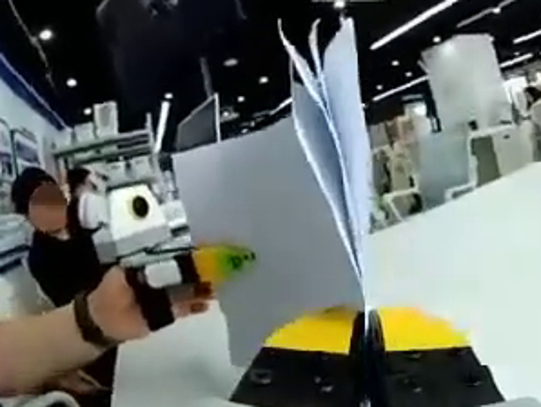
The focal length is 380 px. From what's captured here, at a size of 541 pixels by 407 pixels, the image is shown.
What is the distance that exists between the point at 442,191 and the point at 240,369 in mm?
2371

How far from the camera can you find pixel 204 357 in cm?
44.3

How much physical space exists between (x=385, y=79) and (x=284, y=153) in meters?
5.77

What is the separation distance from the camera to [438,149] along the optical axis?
252.1cm

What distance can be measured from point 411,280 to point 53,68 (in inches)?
196.93

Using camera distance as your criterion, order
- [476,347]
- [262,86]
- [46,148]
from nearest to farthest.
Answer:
[476,347], [46,148], [262,86]

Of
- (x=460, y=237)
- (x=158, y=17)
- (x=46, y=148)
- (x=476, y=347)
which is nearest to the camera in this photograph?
(x=476, y=347)

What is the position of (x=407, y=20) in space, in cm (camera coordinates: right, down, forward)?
(188.5, -259.3, 472.9)

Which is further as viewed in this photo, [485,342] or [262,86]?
[262,86]

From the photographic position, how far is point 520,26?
477.0 cm

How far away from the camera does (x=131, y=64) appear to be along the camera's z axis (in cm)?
106.4

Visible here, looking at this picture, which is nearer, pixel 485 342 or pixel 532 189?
pixel 485 342

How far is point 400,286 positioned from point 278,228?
0.27 meters

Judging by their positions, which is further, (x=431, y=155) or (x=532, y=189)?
(x=431, y=155)

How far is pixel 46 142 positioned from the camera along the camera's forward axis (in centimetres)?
419.9

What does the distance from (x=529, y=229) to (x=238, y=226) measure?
45.4 cm

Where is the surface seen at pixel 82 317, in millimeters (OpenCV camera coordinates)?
(-212, 130, 374)

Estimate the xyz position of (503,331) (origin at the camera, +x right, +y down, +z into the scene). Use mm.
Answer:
(198, 125, 284)

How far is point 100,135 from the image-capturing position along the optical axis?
461.6cm

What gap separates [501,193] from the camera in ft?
2.52

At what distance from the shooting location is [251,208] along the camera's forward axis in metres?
0.31

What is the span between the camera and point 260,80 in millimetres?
5632

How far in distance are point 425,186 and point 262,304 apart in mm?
2522
